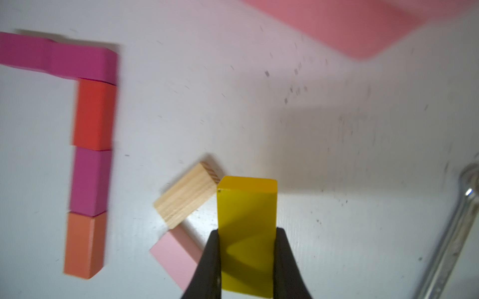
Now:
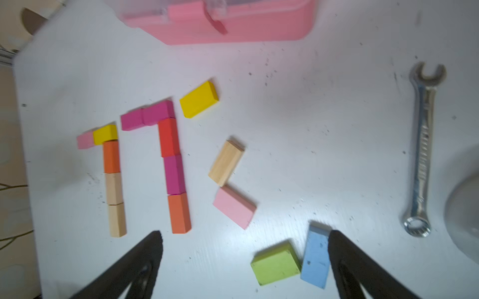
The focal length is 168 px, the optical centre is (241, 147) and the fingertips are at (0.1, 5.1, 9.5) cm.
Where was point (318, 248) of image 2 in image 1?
out of view
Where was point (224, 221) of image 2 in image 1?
[160, 275]
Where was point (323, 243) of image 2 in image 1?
out of view
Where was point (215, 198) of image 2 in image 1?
[156, 243]
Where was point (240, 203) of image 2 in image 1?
[193, 259]
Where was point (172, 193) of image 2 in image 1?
[79, 211]
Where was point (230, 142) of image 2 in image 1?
[204, 167]
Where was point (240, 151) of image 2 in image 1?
[215, 184]
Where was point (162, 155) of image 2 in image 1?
[73, 142]
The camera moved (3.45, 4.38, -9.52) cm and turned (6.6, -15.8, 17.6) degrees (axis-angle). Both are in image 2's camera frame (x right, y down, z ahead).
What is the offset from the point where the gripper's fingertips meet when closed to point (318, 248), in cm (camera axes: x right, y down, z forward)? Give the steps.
In image 1: out of view, so can't triangulate
Depth by eye ≈ 20.2 cm
Right of the camera ≈ 9.2 cm
Down from the camera ≈ 11.4 cm
Offset = (right, down, depth) − fingertips = (9.2, 11.4, 20.2) − (0.1, 5.1, 9.5) = (9.1, 6.3, 10.7) cm
Between the fingers? no
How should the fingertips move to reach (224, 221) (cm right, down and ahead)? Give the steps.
In image 1: (160, 275)
Lens distortion: small
With the camera's turn undone = (160, 275) rotated by (-6.6, 15.8, -17.6) degrees = (251, 312)
Shift in y = 312 − 221 = 91 px
Pixels from centre = 312 − 147 = 165 px
Depth = (focal length × move down − pixels from centre × move ahead) ÷ shift = (168 × 4.38 − 165 × (-9.52)) ÷ 91 = (735.84 − (-1570.8)) ÷ 91 = 2306.64 ÷ 91 = 25.3 cm
Right of the camera ≈ -2.6 cm
Down from the camera ≈ 10.5 cm
Offset = (right, down, depth) − fingertips = (-2.6, 10.5, 25.3) − (0.1, 5.1, 9.5) = (-2.7, 5.4, 15.8) cm
Between the fingers? no
